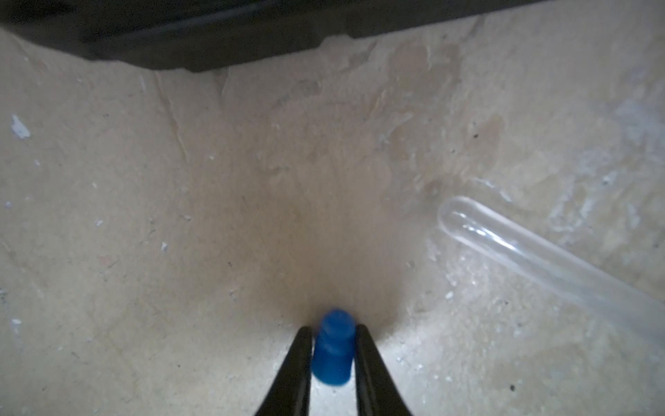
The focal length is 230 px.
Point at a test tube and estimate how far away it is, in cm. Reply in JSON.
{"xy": [481, 228], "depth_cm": 8.7}
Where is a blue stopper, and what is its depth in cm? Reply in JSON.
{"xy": [336, 338], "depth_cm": 8.6}
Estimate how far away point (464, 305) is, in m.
0.093
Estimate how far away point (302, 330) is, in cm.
9.0
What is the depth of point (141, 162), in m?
0.088
